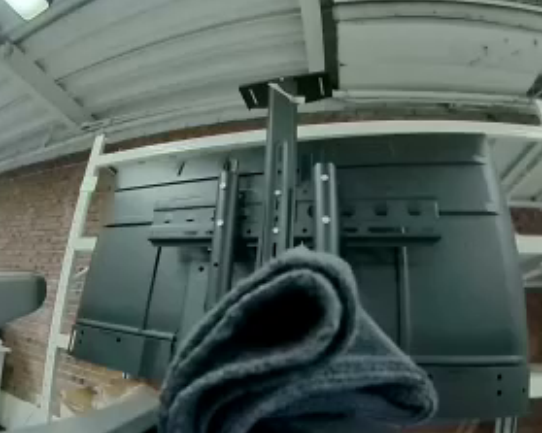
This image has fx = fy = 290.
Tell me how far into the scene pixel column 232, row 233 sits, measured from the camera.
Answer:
Estimated at 24.4 in.
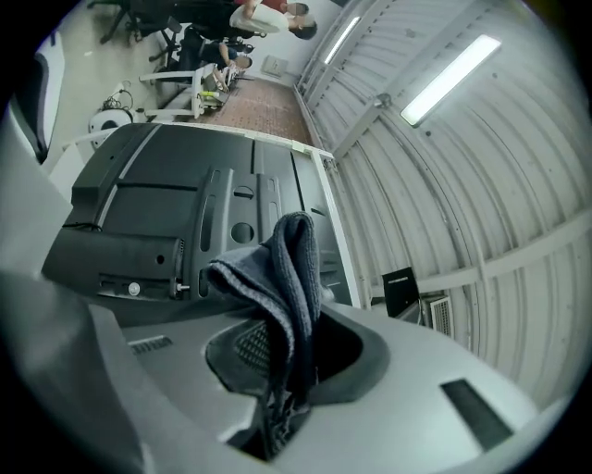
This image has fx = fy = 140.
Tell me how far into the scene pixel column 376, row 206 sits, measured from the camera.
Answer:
Estimated at 62.6 in.
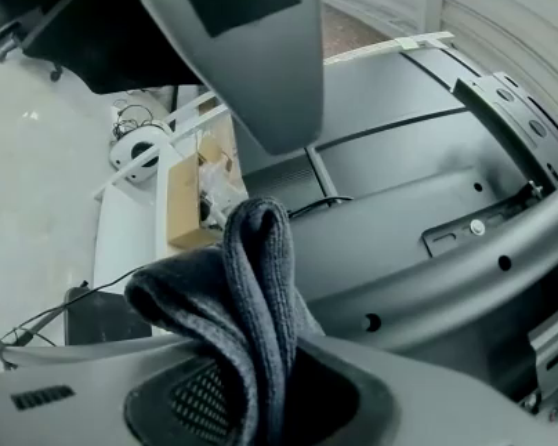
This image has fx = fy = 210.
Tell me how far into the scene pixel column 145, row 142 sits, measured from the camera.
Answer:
Estimated at 45.3 in.
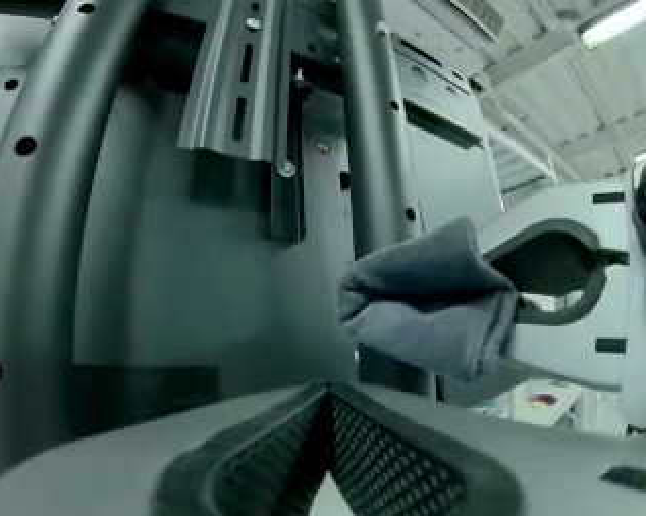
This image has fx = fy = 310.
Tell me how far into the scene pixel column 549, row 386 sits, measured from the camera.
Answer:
Estimated at 53.7 in.
